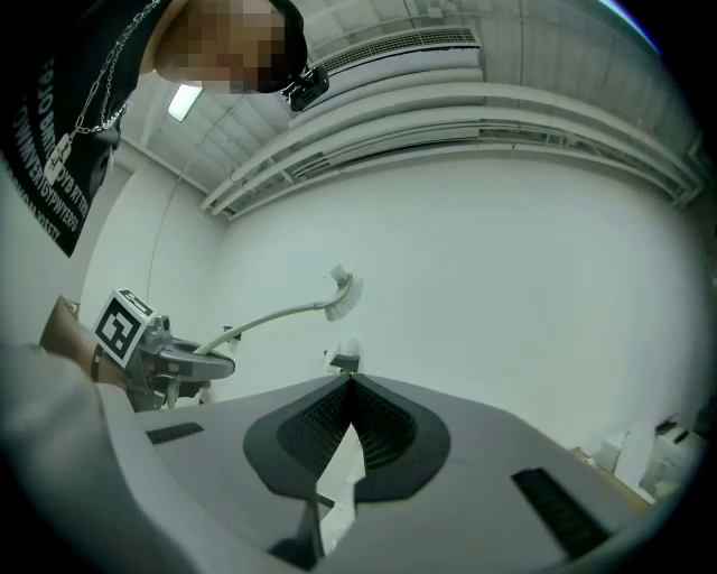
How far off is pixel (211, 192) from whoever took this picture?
Roughly 163 centimeters.
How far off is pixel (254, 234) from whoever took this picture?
Roughly 160 centimeters.
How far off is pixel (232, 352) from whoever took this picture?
Roughly 122 centimeters.
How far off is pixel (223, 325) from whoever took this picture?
Roughly 138 centimeters.
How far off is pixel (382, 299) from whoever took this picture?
Roughly 87 centimeters.
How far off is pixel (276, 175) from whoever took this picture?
Roughly 163 centimeters.
